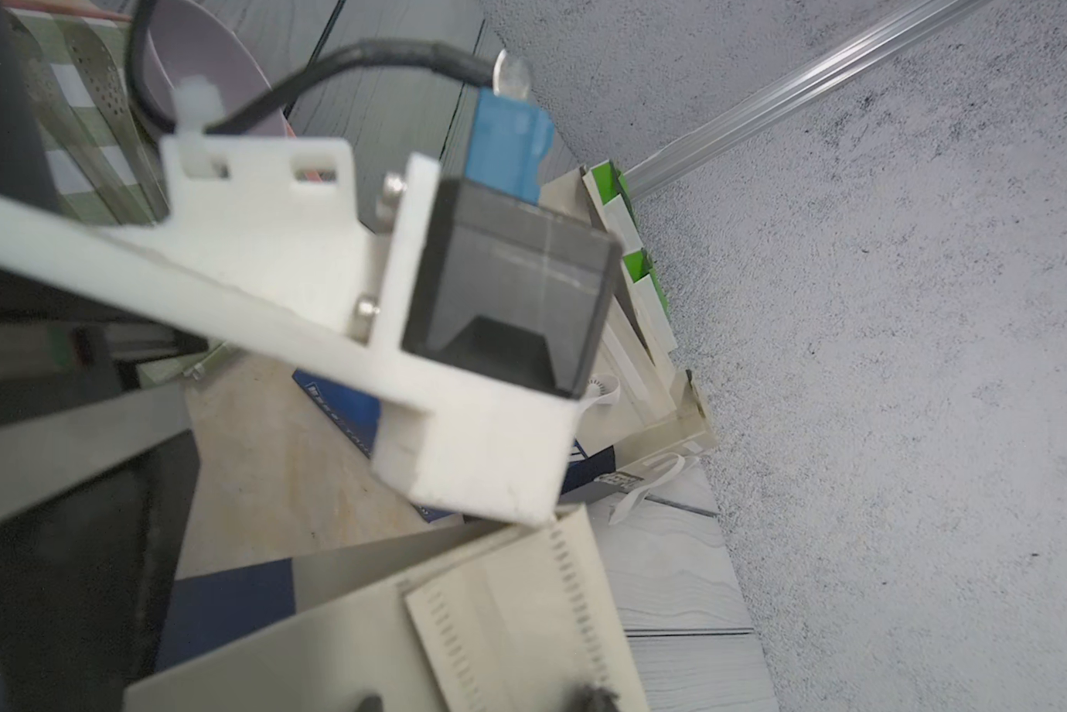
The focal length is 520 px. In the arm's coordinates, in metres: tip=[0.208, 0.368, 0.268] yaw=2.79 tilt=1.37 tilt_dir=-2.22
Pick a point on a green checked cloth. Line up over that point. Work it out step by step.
Green checked cloth: at (68, 84)
Going straight down, the gripper lands at: (492, 703)
Gap right in the image ≈ -0.142 m
Gap up in the image ≈ 0.320 m
Image right, in the arm's axes = (cos(yaw), sin(yaw)) = (cos(2.79), sin(2.79)) = (-0.939, 0.344)
Image up, in the arm's axes = (-sin(yaw), cos(yaw)) = (-0.344, -0.939)
Move = gap right · image right + gap up · image up = -0.142 · (-0.939, 0.344) + 0.320 · (-0.344, -0.939) = (0.023, -0.349) m
Target = tip + move = (0.208, 0.368) + (0.023, -0.349) = (0.231, 0.019) m
Length of the move = √(0.023² + (-0.349)²) = 0.350 m
Lined up to begin with (within 0.02 m)? 0.350 ≥ 0.02, so no
